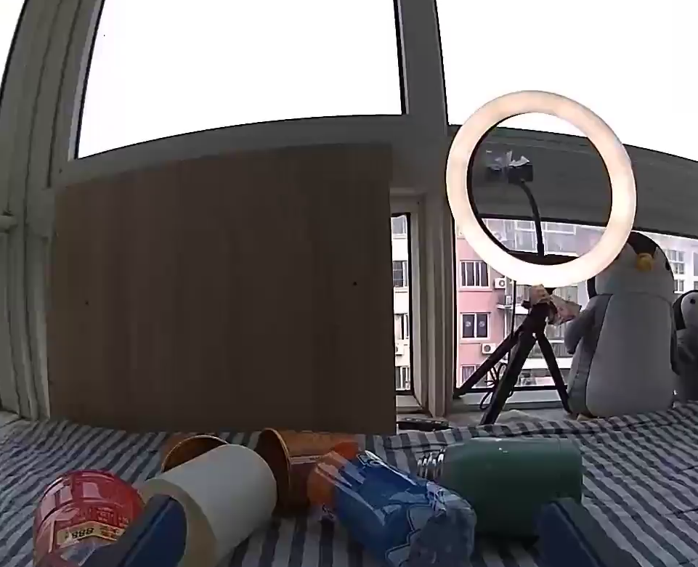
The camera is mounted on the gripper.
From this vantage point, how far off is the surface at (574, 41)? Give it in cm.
approx. 69.1 cm
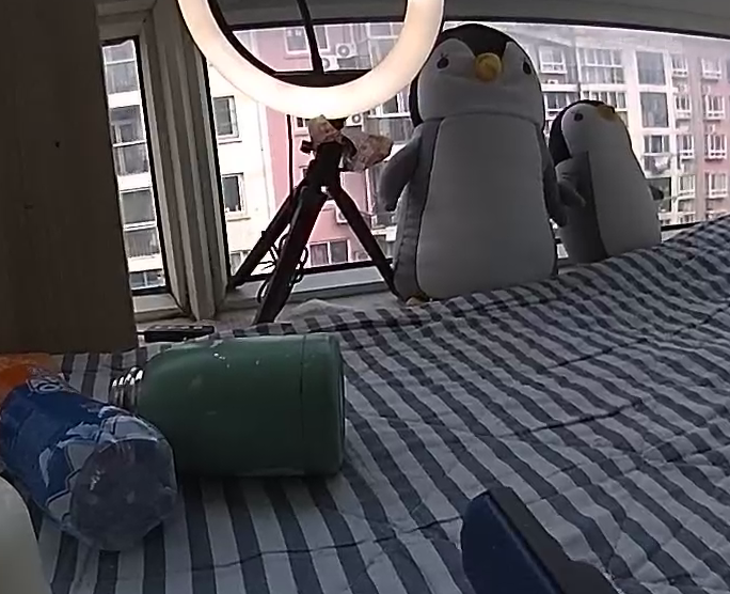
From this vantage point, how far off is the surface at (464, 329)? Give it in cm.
approx. 56.7 cm
